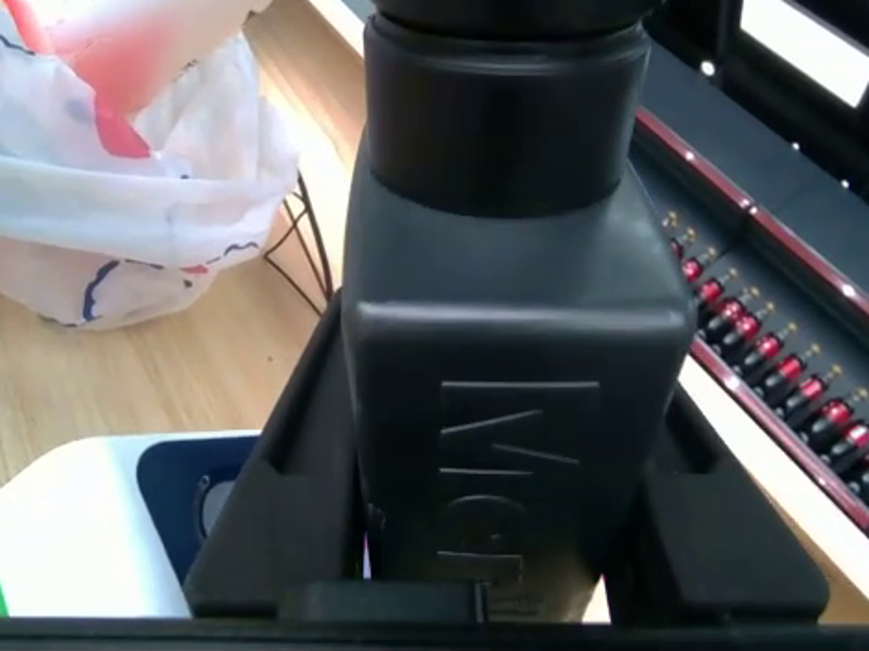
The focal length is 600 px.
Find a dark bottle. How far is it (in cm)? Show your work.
Pixel: (768, 345)
Endpoints: (738, 375), (793, 323)
Span in pixels = √((793 - 738)² + (375 - 323)²) = 76 px
True span ≈ 19.8 cm
Distance from the camera = focal length × true span / span in pixels = 600 × 19.8 / 76 = 156.3 cm
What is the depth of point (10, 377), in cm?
18.3
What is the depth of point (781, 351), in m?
1.544
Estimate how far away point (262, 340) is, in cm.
34.4
